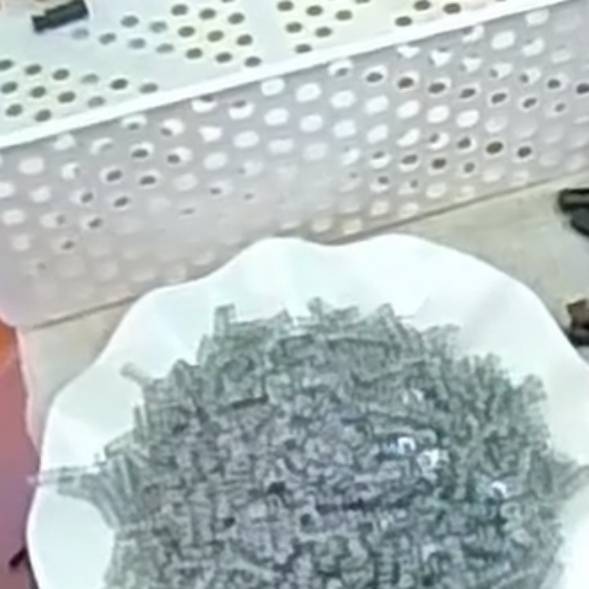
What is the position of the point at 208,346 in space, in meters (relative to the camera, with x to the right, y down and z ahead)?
(-0.030, 0.018, 0.479)

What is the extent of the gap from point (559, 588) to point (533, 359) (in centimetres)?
8.1

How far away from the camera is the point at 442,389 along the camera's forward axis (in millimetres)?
444

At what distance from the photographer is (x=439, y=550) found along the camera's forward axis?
41.1cm

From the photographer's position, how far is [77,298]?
496 mm

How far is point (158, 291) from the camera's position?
48.9cm

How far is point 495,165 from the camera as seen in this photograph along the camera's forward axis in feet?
1.684

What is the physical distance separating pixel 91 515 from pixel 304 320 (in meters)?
0.099

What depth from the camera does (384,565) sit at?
40.8cm

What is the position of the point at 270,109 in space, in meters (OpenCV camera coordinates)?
(-0.008, -0.060, 0.445)

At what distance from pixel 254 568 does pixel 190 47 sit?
265mm

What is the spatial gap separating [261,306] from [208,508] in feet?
0.291

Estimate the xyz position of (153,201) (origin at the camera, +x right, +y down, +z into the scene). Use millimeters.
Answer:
(-48, -32, 469)

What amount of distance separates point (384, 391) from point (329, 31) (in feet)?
0.720

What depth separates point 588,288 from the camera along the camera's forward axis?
1.635 feet

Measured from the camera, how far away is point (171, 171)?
457 millimetres

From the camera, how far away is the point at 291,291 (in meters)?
0.492

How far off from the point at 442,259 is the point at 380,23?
151 millimetres
